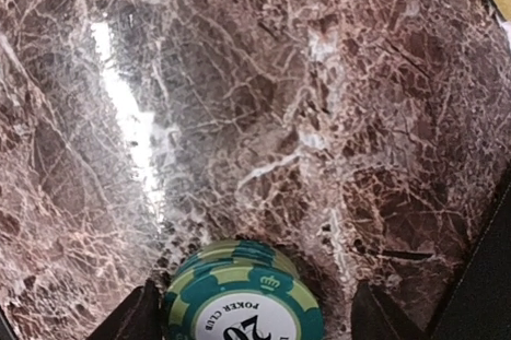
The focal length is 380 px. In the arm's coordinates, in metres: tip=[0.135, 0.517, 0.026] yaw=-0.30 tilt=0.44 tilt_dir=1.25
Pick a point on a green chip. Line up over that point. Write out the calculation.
Green chip: at (242, 317)
Where the gripper would land: (257, 305)
Gap right in the picture ≈ -0.004 m
Gap up in the picture ≈ 0.003 m
Picture right, in the arm's axes = (cos(yaw), sin(yaw)) = (cos(-0.30), sin(-0.30)) = (0.955, -0.296)
Picture up, in the arm's axes = (-sin(yaw), cos(yaw)) = (0.296, 0.955)
Move = gap right · picture right + gap up · picture up = -0.004 · (0.955, -0.296) + 0.003 · (0.296, 0.955) = (-0.003, 0.004) m
Goal = tip + move = (0.135, 0.517) + (-0.003, 0.004) = (0.132, 0.521) m
Length of the move = √((-0.003)² + 0.004²) = 0.005 m
Lined up before moving (within 0.02 m)? 0.005 < 0.02, so yes
